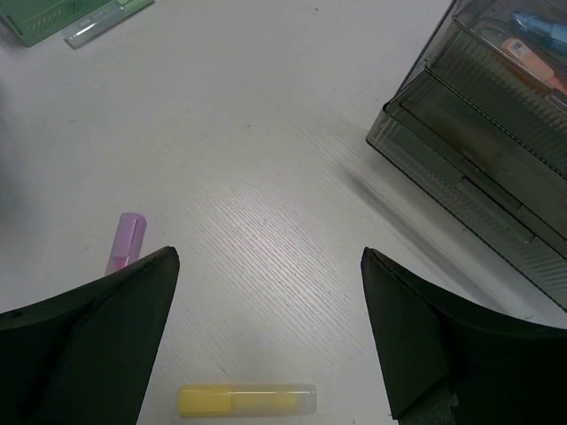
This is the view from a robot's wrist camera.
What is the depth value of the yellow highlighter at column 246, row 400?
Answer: 29.0 cm.
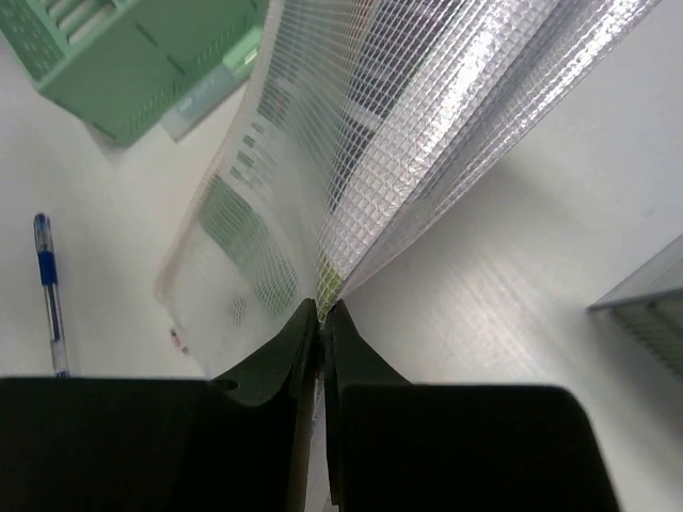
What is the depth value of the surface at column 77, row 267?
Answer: 35.6 cm.
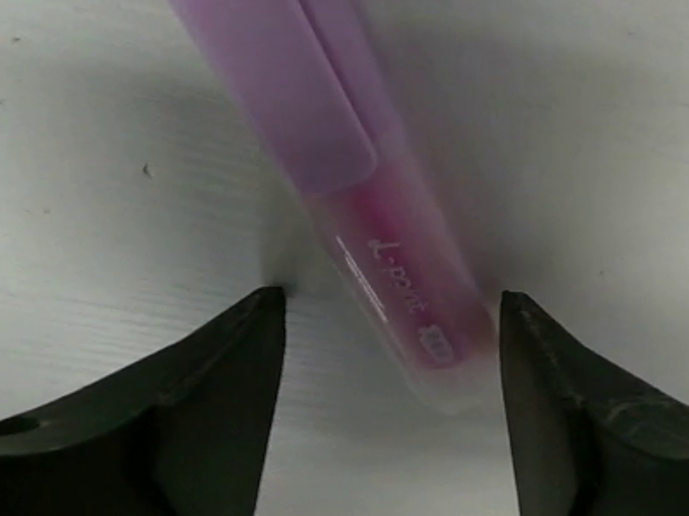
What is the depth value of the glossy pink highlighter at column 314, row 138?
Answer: 10.6 cm.
